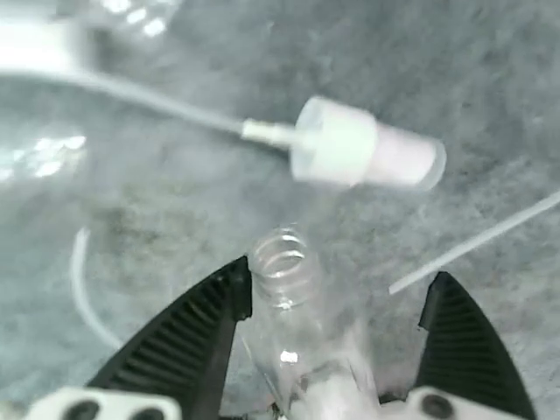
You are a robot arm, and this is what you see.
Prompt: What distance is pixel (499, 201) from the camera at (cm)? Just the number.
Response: 14.5

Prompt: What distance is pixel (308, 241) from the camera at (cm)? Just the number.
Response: 14.8

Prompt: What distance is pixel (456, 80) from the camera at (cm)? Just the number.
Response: 11.9

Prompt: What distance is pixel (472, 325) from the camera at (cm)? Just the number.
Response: 10.1

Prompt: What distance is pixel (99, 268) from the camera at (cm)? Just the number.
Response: 14.7

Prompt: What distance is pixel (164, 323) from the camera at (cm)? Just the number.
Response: 9.6

